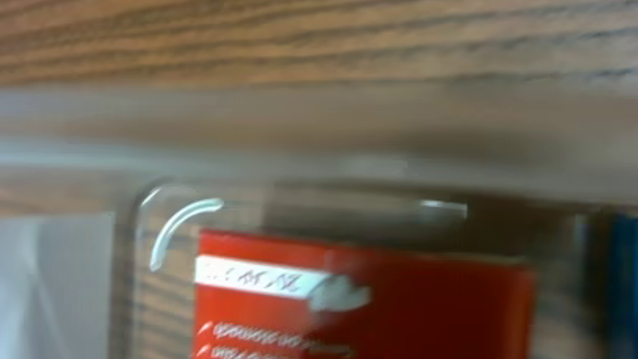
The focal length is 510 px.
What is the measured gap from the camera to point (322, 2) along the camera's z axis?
0.141m

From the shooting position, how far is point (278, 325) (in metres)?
0.104

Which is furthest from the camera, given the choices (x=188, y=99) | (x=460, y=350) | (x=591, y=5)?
(x=188, y=99)

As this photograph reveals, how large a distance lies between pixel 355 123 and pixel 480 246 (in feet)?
0.150

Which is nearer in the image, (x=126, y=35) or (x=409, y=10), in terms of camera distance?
(x=409, y=10)

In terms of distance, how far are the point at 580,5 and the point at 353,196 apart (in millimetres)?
71

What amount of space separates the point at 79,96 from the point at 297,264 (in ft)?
0.352

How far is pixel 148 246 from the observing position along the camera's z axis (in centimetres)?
15.9

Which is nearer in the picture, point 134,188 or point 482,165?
point 482,165

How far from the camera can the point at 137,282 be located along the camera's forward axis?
160 millimetres

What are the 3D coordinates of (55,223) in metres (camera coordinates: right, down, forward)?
(-0.089, 0.015, 0.171)

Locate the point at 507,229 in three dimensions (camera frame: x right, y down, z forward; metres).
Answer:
(0.047, 0.012, 0.125)

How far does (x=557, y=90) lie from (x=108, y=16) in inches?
5.28

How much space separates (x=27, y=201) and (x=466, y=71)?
149mm

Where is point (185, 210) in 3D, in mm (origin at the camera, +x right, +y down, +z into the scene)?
(-40, 10, 154)

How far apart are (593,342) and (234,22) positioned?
0.127 meters

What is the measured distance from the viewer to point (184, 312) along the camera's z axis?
0.154 meters

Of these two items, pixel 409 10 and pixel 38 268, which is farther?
pixel 38 268

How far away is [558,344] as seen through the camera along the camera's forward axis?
121mm

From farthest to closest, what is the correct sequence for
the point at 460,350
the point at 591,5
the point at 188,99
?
the point at 188,99, the point at 591,5, the point at 460,350

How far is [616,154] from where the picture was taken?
11.8cm

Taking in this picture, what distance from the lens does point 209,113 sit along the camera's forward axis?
0.499 feet

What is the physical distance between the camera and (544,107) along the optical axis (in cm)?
12.3
